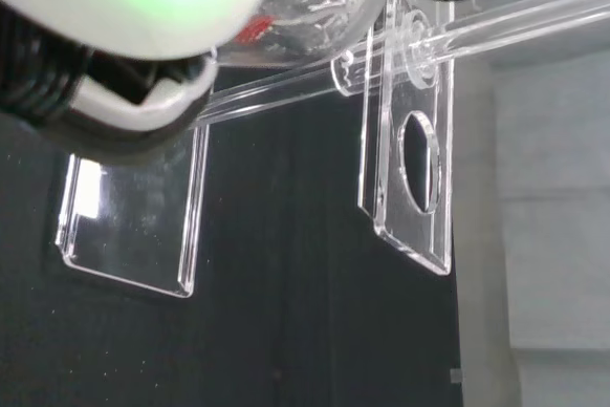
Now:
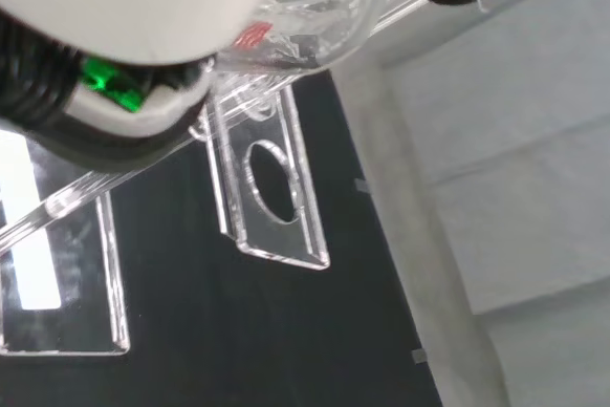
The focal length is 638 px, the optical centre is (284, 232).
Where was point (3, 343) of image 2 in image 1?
[72, 254]
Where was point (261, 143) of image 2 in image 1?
[417, 114]
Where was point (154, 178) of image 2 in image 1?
[254, 121]
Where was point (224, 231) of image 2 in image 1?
[361, 204]
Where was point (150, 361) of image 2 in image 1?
[207, 311]
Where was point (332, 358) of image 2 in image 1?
[376, 355]
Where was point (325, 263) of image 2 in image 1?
[446, 269]
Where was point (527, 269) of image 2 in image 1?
[583, 315]
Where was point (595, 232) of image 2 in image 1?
out of view
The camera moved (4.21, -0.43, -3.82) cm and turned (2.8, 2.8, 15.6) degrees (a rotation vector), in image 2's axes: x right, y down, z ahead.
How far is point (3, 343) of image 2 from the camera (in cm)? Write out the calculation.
Match in image 1: (72, 254)
Lens distortion: small
Without the rotation = (72, 254) rotated by (-2.8, -2.8, -15.6) degrees = (54, 347)
Disparity in x = 54 − 3 = 51 px
Pixels from centre = 54 − 284 = -230 px
Depth = (focal length × move right − pixels from centre × move ahead) / disparity = (638 × 4.21 − (-230) × (-3.82)) / 51 = (2685.98 − 878.6) / 51 = 1807.38 / 51 = 35.4 cm
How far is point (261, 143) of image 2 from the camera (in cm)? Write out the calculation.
Match in image 1: (417, 114)
Lens distortion: small
Without the rotation = (417, 114) rotated by (-2.8, -2.8, -15.6) degrees = (352, 120)
Disparity in x = 352 − 261 = 91 px
Pixels from centre = 352 − 284 = 68 px
Depth = (focal length × move right − pixels from centre × move ahead) / disparity = (638 × 4.21 − 68 × (-3.82)) / 91 = (2685.98 − (-259.76)) / 91 = 2945.74 / 91 = 32.4 cm
